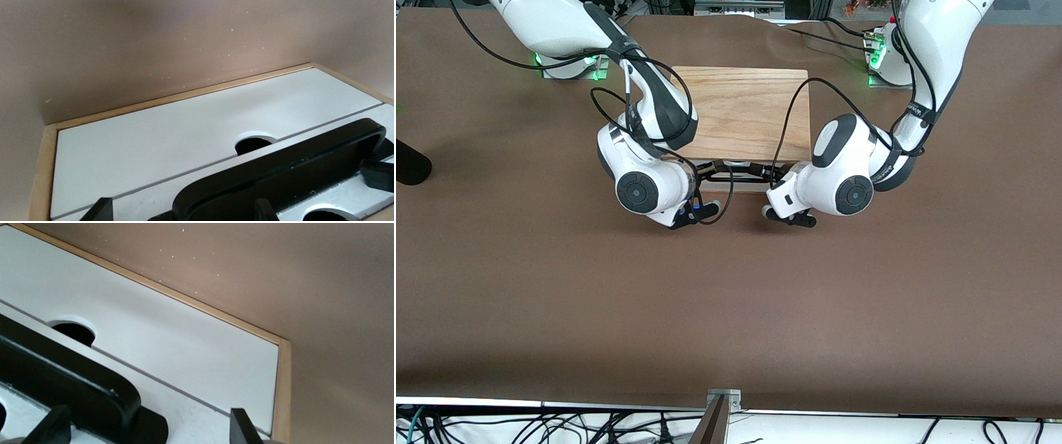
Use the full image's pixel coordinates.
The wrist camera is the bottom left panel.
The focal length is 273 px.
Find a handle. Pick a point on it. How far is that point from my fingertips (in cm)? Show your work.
Where the fingertips would meet: at (153, 413), depth ≈ 16.4 cm
Handle: at (35, 363), depth ≈ 15.3 cm
Ahead = object depth − fingertip depth = 15.3 − 16.4 = -1.1 cm
Right of the fingertips ≈ -6.6 cm
Down from the fingertips ≈ -3.2 cm
Straight-line distance = √(ahead² + right² + down²) = √((-1.1)² + (-6.6)² + (-3.2)²) = 7.4 cm
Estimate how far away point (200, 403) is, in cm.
18.3
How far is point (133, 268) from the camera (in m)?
0.283
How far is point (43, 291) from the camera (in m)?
0.232
